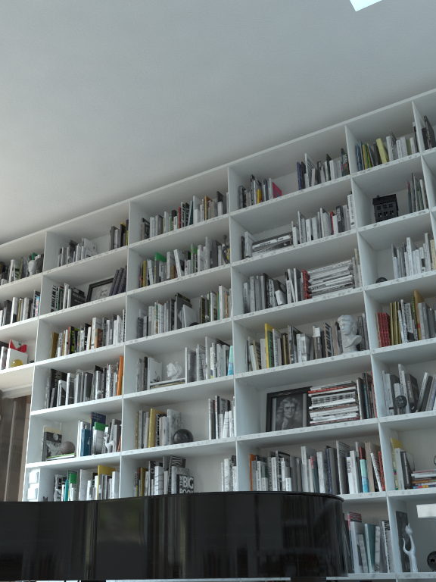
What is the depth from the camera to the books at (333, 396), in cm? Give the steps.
Edge pixels: (311, 399), (356, 394)
True size parallel to the image plane: about 25.9 cm
Size in the image = sqrt((356 - 311)^2 + (399 - 394)^2) = 45 px
Focal length: about 670 px
Distance = focal length * true size / size in the image = 670 * 25.9 / 45 = 385.6 cm
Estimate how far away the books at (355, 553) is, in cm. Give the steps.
Edge pixels: (354, 521), (360, 573)
True size parallel to the image plane: about 26.9 cm
Size in the image = sqrt((360 - 354)^2 + (573 - 521)^2) = 52 px
Distance = focal length * true size / size in the image = 670 * 26.9 / 52 = 346.6 cm
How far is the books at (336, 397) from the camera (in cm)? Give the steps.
Edge pixels: (311, 400), (356, 394)
True size parallel to the image plane: about 26.1 cm
Size in the image = sqrt((356 - 311)^2 + (400 - 394)^2) = 45 px
Distance = focal length * true size / size in the image = 670 * 26.1 / 45 = 388.6 cm
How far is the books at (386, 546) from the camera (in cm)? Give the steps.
Edge pixels: (384, 520), (389, 572)
True size parallel to the image plane: about 25.8 cm
Size in the image = sqrt((389 - 384)^2 + (572 - 520)^2) = 52 px
Distance = focal length * true size / size in the image = 670 * 25.8 / 52 = 332.4 cm
